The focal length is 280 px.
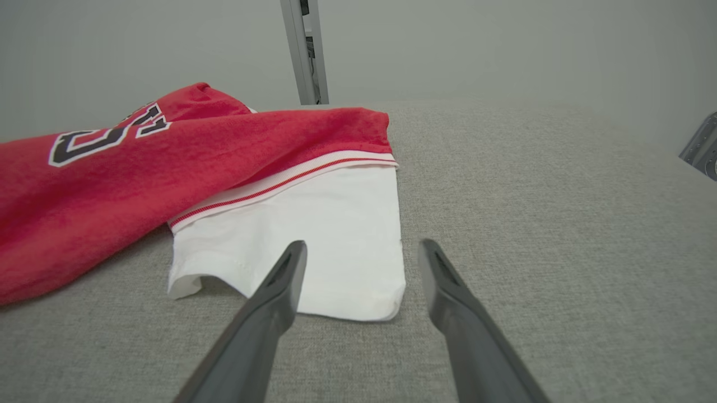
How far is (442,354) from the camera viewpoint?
0.120m

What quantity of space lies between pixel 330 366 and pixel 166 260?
11.3 centimetres

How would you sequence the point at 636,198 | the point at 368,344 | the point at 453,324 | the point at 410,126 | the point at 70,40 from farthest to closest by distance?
the point at 70,40, the point at 410,126, the point at 636,198, the point at 368,344, the point at 453,324

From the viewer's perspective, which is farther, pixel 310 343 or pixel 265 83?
pixel 265 83

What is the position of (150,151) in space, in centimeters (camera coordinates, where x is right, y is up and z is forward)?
(-12.3, 4.2, 16.1)

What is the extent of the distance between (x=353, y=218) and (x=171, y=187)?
0.111 metres

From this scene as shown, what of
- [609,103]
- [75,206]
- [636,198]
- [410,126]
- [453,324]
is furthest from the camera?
[609,103]

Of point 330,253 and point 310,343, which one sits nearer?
point 310,343

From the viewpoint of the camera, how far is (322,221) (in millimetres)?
170

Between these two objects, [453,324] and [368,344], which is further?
[368,344]

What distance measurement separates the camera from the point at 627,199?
0.628ft

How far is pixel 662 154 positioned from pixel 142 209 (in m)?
0.423

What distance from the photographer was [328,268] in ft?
0.480

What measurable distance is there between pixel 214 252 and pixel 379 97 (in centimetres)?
59.3

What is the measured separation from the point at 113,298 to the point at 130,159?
7.9 centimetres

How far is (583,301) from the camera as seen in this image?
0.444 feet

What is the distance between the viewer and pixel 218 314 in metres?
0.133

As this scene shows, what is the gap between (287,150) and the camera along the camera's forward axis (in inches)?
7.46

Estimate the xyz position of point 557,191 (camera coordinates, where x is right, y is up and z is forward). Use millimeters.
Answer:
(144, 23, 197)

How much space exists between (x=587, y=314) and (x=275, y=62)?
0.654 meters

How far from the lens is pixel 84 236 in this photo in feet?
0.475

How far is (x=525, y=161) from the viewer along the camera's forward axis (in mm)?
227

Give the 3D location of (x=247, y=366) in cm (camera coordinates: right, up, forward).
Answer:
(-2.5, -3.2, 6.1)
